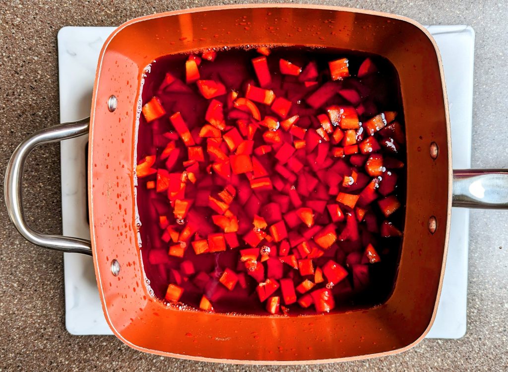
Prompt: What is the distance between the camera and the pot interior at column 267, row 331?
A. 14.0 inches
B. 8.4 inches
Response: A.

Prompt: For a 8.2 inches opening, is the white cutting board at column 73, row 175 narrow enough?
A. Yes
B. No
Response: B.

Prompt: Looking at the pot handle at column 17, row 188, how wide is it?
A. 3.0 inches
B. 6.0 inches
C. 12.0 inches
D. 1.5 inches
Response: A.

Prompt: Of the pot handle at column 17, row 188 and the diced red pepper at column 182, row 128, which sits deeper in the scene?
A. the diced red pepper
B. the pot handle
Response: A.

